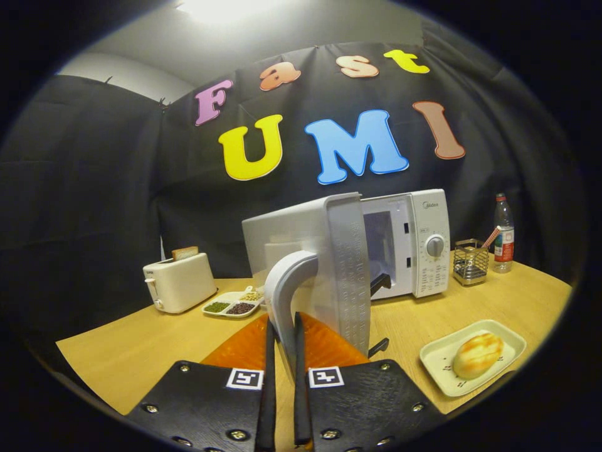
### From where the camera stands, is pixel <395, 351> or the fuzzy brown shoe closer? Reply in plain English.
I'd need a view that shows the fuzzy brown shoe, and this one doesn't.

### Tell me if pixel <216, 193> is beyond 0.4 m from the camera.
Yes

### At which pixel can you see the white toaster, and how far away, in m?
<179, 283>, 0.471 m

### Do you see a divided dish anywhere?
Yes

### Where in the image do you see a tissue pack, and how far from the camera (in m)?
I'd need a view that shows the tissue pack, and this one doesn't.

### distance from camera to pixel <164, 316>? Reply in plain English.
That's 0.430 m.

